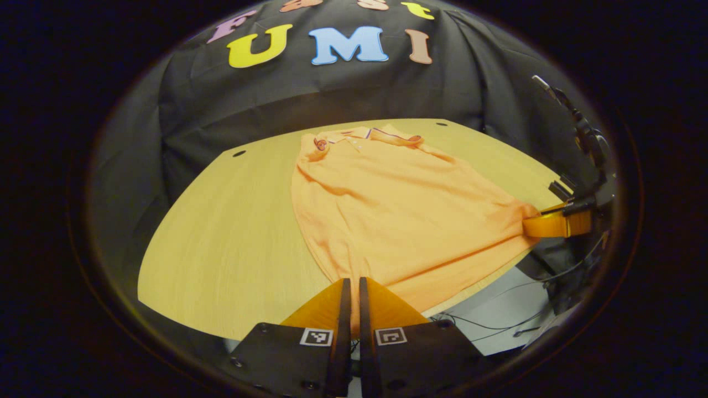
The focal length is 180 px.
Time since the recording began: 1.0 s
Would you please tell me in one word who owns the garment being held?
Unknown
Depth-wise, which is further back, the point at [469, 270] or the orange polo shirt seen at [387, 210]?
orange polo shirt seen at [387, 210]
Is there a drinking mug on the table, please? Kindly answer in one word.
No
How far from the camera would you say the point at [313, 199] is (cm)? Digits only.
27.7
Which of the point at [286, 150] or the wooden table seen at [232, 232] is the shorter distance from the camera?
wooden table seen at [232, 232]
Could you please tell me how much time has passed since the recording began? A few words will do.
1.0 s
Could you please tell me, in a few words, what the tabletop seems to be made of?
Light-coloured wood
